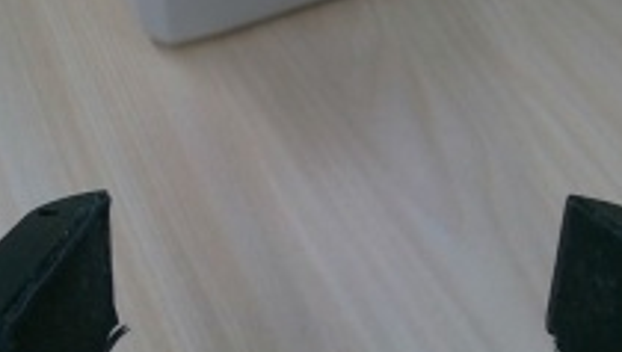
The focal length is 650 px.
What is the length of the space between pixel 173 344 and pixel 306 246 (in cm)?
5.4

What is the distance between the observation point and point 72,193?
213 millimetres

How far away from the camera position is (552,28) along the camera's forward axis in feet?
0.90

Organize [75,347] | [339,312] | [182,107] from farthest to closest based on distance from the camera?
1. [182,107]
2. [339,312]
3. [75,347]

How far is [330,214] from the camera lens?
0.23 metres

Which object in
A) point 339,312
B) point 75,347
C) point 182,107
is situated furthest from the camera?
point 182,107

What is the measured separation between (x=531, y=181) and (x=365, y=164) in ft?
0.20

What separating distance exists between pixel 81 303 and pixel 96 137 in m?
0.15

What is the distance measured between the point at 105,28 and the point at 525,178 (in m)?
0.17

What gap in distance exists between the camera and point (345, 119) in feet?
0.79

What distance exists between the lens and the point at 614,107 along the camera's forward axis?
0.855 ft

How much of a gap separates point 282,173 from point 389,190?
0.126 ft

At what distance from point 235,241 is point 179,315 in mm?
31

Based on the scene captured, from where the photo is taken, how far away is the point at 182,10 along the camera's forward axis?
224mm

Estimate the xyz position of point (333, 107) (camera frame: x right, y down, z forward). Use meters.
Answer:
(0.008, -0.025, 0.242)

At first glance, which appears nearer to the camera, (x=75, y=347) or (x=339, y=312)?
(x=75, y=347)

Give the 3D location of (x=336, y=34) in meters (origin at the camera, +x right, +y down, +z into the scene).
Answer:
(0.009, -0.056, 0.256)

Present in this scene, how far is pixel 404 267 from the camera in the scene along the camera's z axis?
0.723ft

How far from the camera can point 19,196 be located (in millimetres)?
210

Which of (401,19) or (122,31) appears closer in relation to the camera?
(122,31)

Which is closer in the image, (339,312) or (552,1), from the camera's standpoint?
(339,312)

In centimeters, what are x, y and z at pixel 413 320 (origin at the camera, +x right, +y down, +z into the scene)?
(3.3, 4.8, 21.3)

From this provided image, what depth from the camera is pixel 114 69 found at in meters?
0.23
